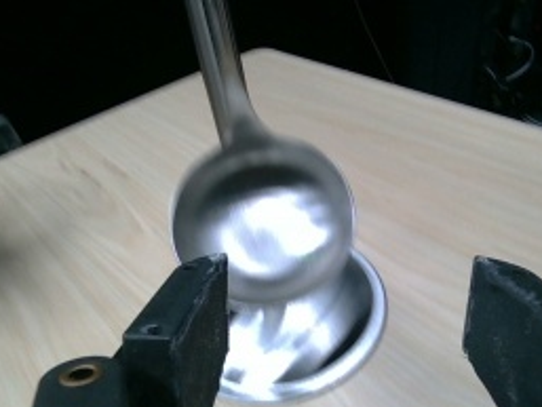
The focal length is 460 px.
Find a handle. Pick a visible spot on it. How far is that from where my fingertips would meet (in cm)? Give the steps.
Where the fingertips would meet: at (339, 279), depth ≈ 11.2 cm
Handle: at (211, 26), depth ≈ 19.5 cm
Forward = object depth - fingertip depth = 19.5 - 11.2 = 8.3 cm
Right of the fingertips ≈ -4.8 cm
Down from the fingertips ≈ -10.3 cm
Straight-line distance = √(forward² + right² + down²) = √(8.3² + (-4.8)² + (-10.3)²) = 14.1 cm
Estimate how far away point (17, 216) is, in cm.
43.8
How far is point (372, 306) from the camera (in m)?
0.306
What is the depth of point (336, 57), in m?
1.402
